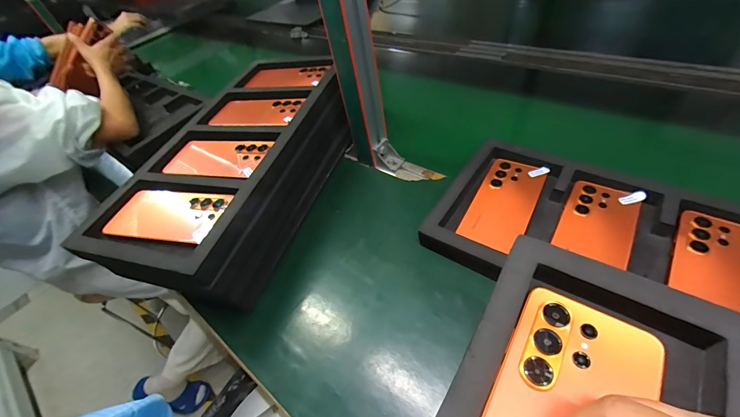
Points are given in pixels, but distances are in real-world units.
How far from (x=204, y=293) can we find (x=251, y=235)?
8.2 cm

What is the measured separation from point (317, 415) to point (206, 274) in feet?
0.619

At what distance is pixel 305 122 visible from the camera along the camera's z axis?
48.4cm

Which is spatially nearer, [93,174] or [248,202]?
[248,202]

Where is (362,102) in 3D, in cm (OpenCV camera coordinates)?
(-1.1, -15.8, 46.9)

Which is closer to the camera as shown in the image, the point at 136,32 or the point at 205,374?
the point at 205,374

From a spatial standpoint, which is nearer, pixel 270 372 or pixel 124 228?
pixel 270 372

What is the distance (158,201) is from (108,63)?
0.561 metres

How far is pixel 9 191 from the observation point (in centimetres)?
56.1

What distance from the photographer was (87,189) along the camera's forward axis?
2.241 feet

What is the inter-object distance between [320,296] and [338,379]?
0.103 m

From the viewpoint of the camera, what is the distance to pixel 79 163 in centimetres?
62.8

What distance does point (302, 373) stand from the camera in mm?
359

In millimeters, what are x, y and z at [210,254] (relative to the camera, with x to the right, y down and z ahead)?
(-171, 50, 337)

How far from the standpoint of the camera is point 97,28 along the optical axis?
0.791 metres

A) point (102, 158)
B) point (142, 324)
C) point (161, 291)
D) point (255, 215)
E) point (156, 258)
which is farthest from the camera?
point (142, 324)

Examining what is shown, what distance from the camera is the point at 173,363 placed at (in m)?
0.935

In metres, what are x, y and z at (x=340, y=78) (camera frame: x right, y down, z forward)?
(-0.043, -0.191, 0.461)

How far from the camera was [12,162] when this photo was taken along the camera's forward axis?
1.955ft

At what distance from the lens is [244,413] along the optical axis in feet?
1.728

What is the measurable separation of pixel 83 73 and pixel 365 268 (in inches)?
35.54

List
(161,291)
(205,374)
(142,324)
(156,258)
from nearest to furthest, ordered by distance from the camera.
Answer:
(156,258) < (161,291) < (205,374) < (142,324)

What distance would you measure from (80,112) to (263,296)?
19.59 inches
